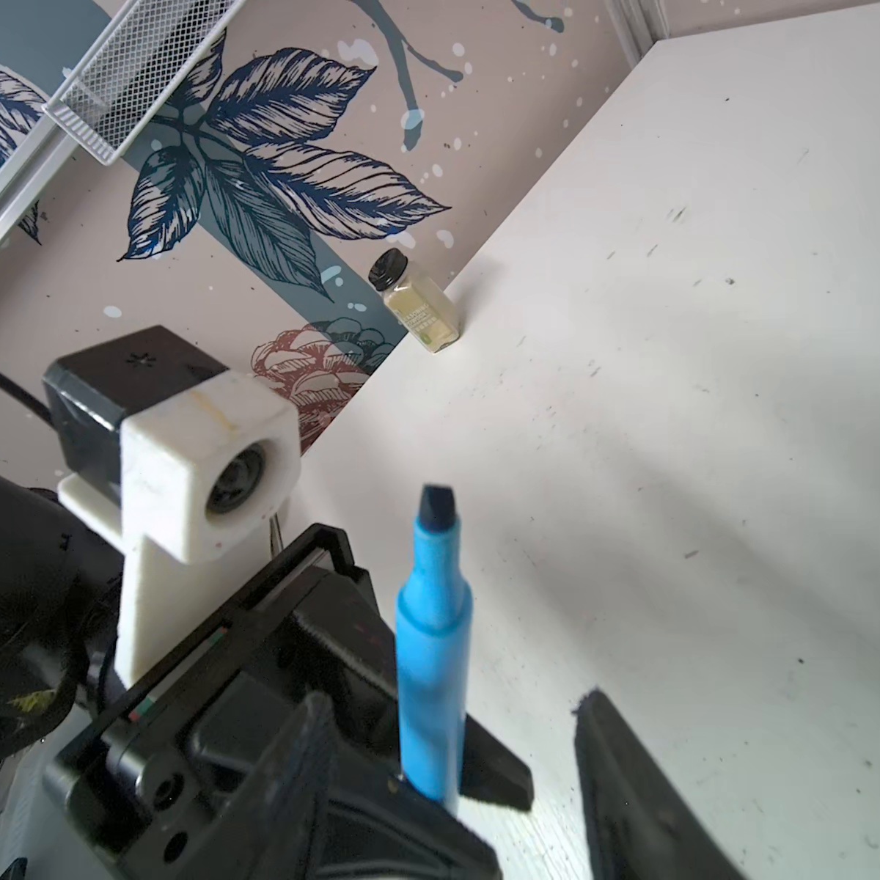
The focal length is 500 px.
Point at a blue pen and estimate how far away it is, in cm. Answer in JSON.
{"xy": [435, 597], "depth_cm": 8.6}
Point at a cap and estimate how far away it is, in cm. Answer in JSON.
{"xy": [391, 264], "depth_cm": 49.6}
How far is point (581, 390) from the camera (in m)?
0.392
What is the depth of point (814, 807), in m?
0.202
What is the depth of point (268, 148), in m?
0.536
